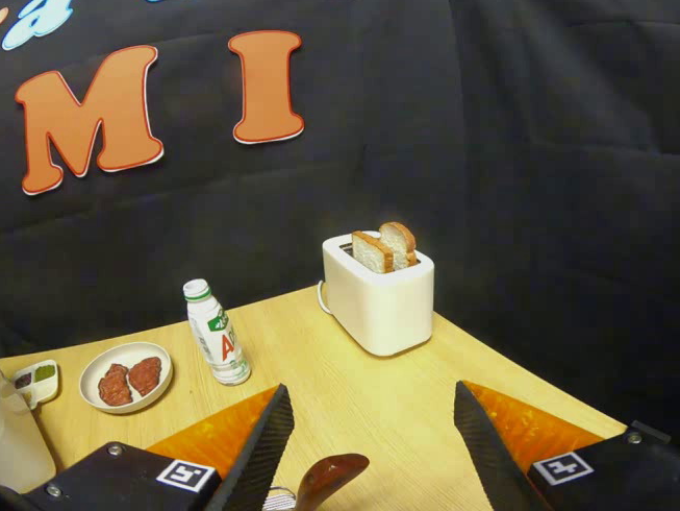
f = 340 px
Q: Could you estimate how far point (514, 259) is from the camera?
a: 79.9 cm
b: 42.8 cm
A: a
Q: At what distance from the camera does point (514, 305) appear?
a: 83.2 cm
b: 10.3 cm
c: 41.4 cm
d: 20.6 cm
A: a
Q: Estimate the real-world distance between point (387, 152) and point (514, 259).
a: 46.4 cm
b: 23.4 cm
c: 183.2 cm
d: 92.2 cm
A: a
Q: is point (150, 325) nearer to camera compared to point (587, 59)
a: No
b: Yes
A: a
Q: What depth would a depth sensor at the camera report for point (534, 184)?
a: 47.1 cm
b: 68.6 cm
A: b
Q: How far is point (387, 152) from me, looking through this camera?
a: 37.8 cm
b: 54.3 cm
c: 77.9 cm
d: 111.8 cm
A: c
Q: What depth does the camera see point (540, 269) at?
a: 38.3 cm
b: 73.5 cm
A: b
